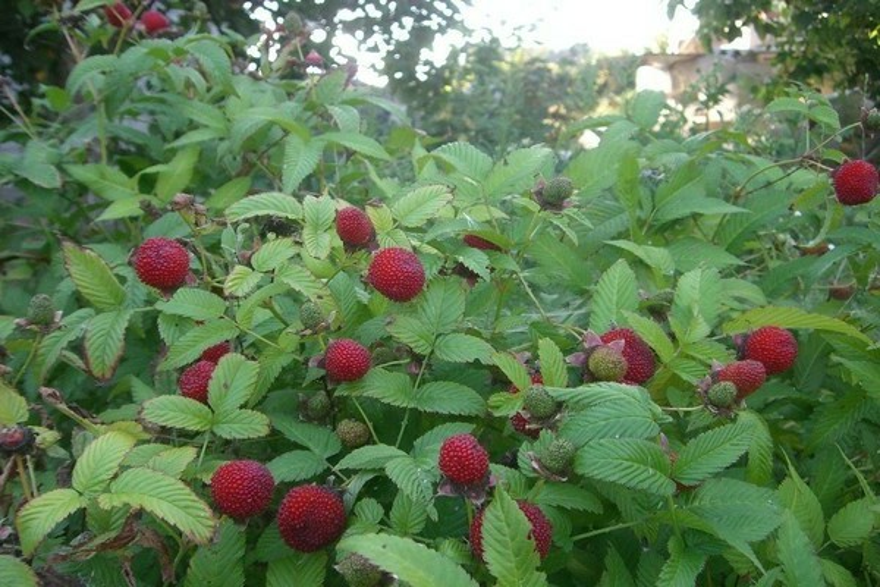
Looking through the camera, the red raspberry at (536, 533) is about 49.1 centimeters away.
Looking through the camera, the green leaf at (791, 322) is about 60.3 centimeters away.
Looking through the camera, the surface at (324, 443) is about 56.3 centimeters away.
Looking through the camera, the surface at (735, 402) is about 54.3 centimeters away.
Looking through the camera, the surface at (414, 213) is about 62.2 centimeters away.
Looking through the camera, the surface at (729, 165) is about 80.6 centimeters away.
